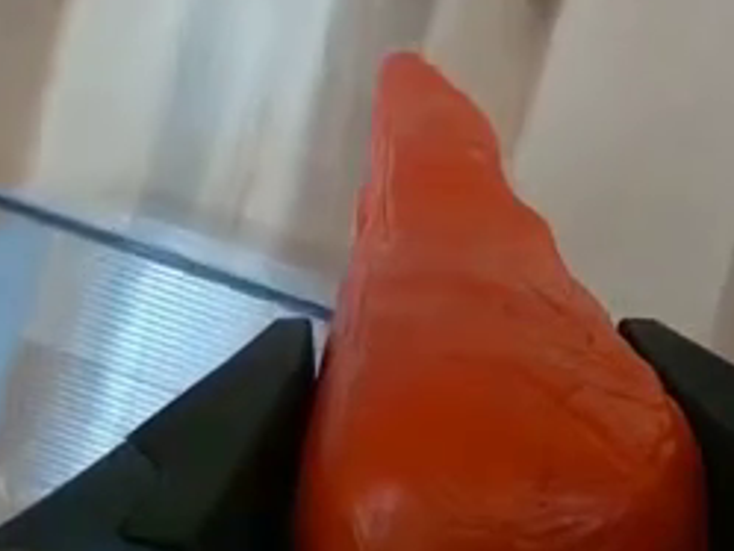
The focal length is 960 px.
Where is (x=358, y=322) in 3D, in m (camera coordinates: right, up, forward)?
(-0.001, -0.004, 0.094)

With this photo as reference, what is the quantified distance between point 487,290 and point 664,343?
2.1 centimetres

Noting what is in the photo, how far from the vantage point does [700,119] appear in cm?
34.3

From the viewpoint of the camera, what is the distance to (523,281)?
0.317ft

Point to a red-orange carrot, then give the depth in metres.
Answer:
(490, 431), 0.078 metres

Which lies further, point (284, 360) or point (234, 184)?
point (234, 184)

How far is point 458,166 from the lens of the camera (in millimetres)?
120

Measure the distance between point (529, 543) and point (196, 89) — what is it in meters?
0.302

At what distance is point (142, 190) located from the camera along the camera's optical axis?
360mm

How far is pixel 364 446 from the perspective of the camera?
7.9 centimetres

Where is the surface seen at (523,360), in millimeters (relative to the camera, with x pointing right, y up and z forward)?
(14, -7, 85)

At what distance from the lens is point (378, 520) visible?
0.075 meters

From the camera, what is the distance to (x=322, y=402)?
0.089 meters

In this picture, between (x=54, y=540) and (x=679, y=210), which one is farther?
(x=679, y=210)

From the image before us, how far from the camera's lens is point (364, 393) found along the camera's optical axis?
84 mm

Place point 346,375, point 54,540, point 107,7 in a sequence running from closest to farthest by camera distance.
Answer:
point 54,540 → point 346,375 → point 107,7

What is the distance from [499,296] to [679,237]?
27.8 cm

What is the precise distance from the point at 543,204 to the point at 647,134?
0.045 meters

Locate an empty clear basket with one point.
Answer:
(51, 384)
